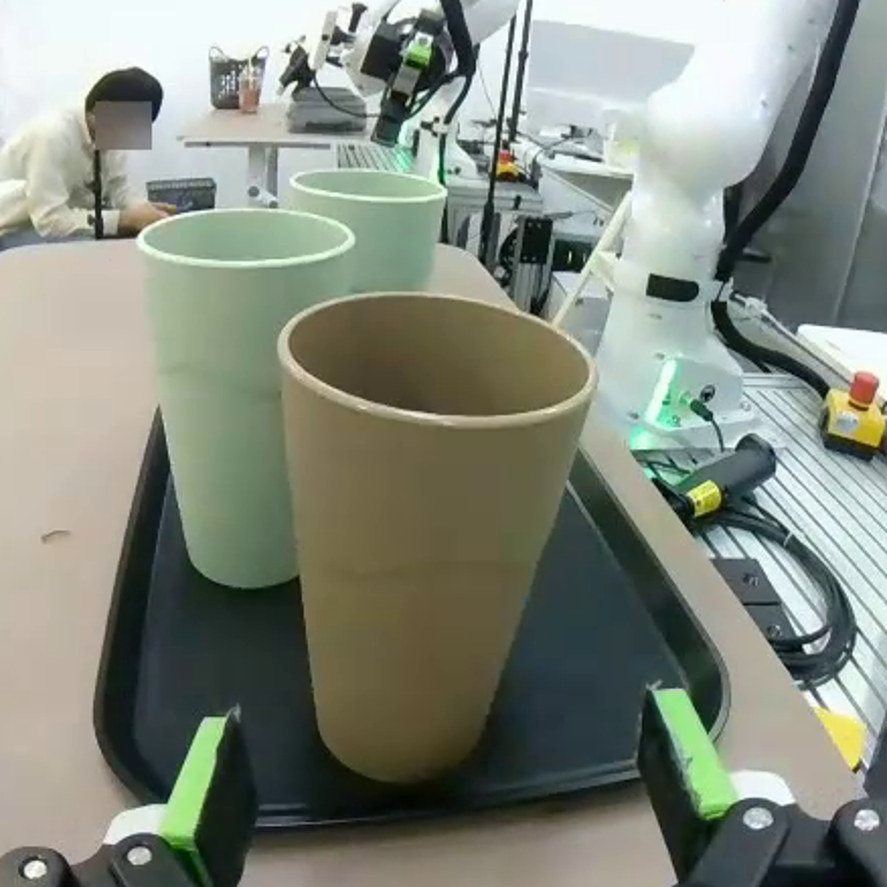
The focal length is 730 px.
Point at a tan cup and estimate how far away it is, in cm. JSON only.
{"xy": [412, 543], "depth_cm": 18.0}
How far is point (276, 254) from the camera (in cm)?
31.0
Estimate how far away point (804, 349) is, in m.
1.024
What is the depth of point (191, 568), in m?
0.333
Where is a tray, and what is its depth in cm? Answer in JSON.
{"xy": [195, 647], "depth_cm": 29.2}
